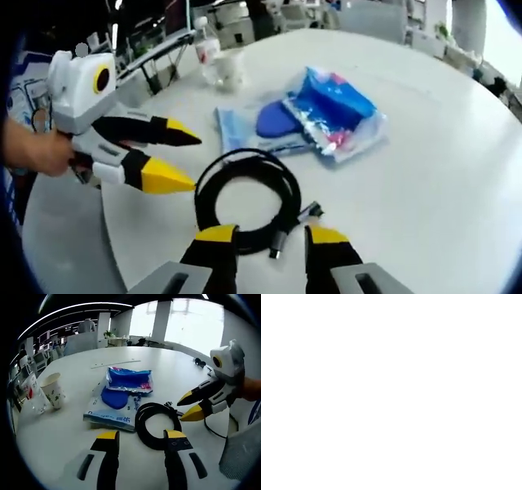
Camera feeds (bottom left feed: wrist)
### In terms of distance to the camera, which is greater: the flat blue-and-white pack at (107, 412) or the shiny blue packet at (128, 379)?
the shiny blue packet

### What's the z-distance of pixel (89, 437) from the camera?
~13.2 cm

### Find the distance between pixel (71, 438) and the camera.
~11.6 cm

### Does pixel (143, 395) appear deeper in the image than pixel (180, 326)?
no

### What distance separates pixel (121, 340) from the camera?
~302.9 cm

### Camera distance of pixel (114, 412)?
~18.5 cm

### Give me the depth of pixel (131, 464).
~10.7 cm

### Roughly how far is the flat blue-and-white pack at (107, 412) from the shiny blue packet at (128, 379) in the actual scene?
~11.5 cm

